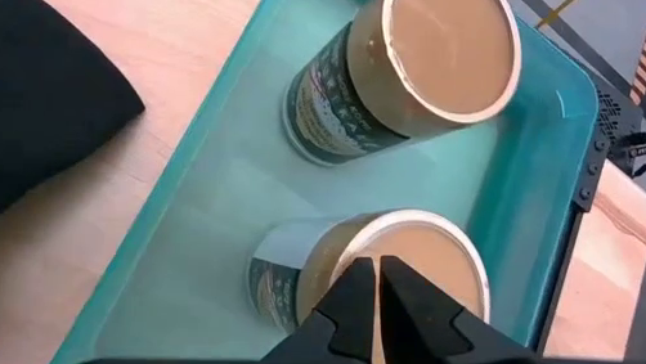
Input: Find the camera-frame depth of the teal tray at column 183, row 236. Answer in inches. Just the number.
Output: 8
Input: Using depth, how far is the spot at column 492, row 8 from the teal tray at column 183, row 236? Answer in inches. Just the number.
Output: 6
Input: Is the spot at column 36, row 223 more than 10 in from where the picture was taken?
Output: No.
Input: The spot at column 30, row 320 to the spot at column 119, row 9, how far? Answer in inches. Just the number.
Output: 6
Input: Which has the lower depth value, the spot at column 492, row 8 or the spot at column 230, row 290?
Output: spot at column 492, row 8
